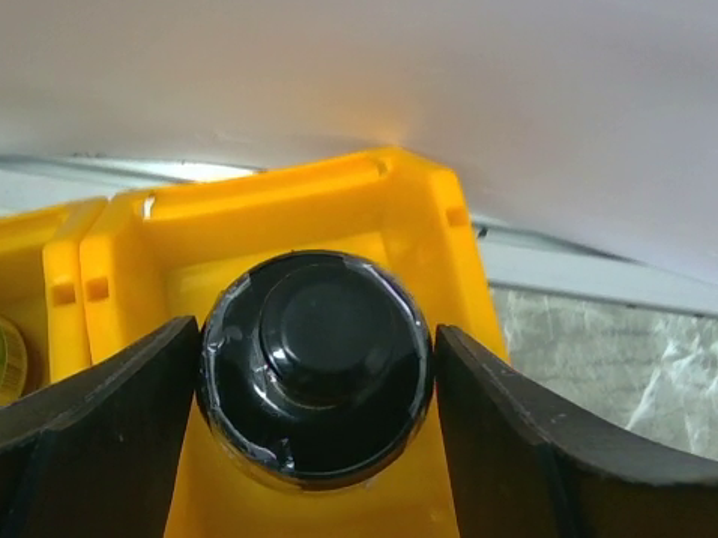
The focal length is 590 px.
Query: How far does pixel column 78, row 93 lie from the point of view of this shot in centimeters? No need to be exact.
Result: 22 cm
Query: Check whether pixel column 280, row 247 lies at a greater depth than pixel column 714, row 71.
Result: Yes
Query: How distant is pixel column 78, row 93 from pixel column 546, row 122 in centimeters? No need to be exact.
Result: 17 cm
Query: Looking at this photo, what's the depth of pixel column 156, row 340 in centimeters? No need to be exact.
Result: 12 cm
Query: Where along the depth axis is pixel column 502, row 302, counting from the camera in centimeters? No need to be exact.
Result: 27 cm
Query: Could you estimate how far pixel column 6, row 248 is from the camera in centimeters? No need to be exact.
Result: 21 cm
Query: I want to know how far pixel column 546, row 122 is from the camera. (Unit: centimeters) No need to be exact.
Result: 20 cm
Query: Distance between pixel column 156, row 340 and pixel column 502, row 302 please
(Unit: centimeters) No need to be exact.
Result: 18 cm
